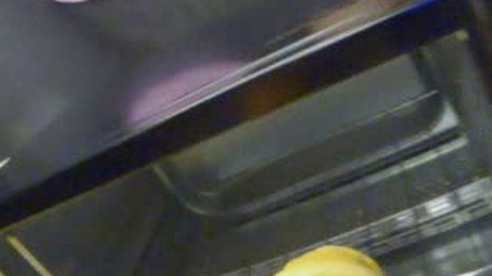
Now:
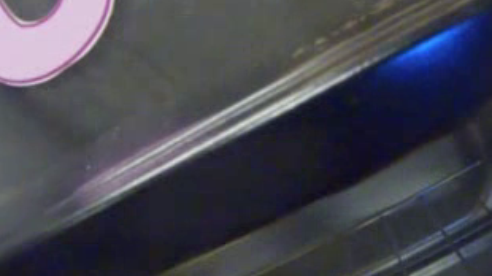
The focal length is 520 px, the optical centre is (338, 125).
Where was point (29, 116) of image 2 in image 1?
[76, 26]
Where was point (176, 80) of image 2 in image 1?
[208, 1]
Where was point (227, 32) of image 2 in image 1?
out of view
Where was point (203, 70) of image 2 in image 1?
out of view
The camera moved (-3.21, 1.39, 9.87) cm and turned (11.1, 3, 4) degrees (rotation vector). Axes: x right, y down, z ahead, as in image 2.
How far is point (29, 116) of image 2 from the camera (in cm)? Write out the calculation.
In image 1: (76, 26)
Lens distortion: too large to triangulate
Depth by eye: about 58.9 cm
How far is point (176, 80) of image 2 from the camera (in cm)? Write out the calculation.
In image 1: (208, 1)
Lens distortion: too large to triangulate
Depth by eye: about 56.9 cm
